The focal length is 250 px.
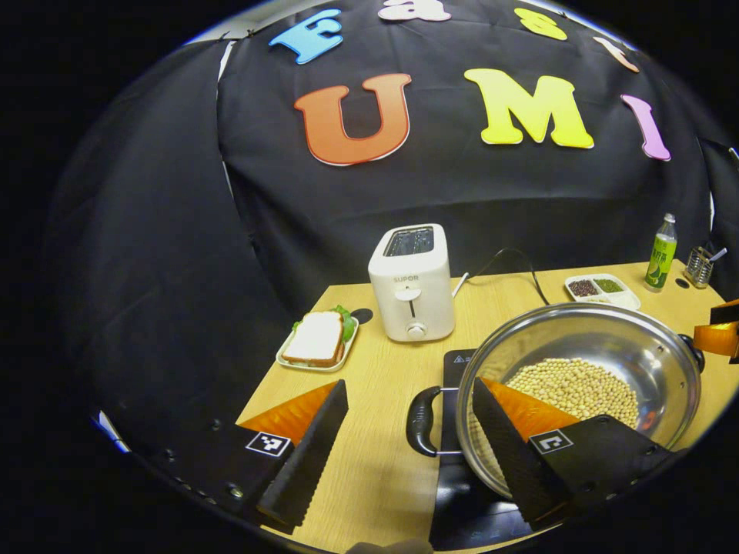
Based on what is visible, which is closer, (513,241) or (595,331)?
(595,331)

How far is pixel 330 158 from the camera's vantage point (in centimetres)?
54.6

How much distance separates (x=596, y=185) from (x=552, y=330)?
0.548 meters

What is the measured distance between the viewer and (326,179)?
1.882 ft

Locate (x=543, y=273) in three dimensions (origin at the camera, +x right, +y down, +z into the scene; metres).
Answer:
(0.407, -0.012, 0.473)

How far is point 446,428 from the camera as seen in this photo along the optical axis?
207 mm

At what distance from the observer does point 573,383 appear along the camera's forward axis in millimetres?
176

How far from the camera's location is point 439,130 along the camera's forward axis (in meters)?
0.459

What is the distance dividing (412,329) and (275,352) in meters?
0.549

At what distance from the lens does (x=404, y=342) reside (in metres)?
0.409

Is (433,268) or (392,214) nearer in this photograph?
(433,268)

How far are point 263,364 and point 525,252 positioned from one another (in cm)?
84.8

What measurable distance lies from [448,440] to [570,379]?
0.157m

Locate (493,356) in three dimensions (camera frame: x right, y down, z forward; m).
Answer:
(0.116, 0.088, 0.204)

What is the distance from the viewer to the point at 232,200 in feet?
2.032

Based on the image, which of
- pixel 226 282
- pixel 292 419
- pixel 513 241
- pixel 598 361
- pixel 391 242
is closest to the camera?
pixel 292 419

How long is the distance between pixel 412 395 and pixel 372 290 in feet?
1.080

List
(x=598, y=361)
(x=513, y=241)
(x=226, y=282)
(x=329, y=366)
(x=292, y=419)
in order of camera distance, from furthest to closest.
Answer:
1. (x=226, y=282)
2. (x=513, y=241)
3. (x=329, y=366)
4. (x=598, y=361)
5. (x=292, y=419)

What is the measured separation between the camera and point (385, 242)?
1.450 ft

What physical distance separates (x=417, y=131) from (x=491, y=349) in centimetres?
54.0

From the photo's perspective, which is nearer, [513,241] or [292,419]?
[292,419]

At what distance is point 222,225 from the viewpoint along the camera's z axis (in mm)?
601

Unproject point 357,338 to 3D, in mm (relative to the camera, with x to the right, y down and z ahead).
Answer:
(-25, 129, 447)
